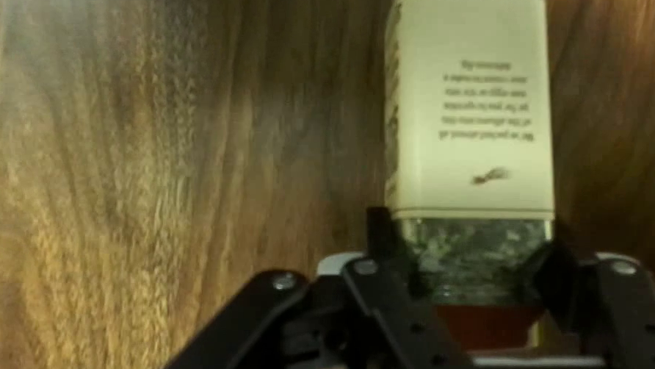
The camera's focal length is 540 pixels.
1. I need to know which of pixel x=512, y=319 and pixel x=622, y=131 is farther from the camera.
Pixel x=622, y=131.
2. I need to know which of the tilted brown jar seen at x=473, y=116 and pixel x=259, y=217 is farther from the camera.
Pixel x=259, y=217.
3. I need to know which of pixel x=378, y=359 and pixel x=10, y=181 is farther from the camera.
Pixel x=10, y=181.
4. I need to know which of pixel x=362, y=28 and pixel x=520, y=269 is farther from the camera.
Pixel x=362, y=28.
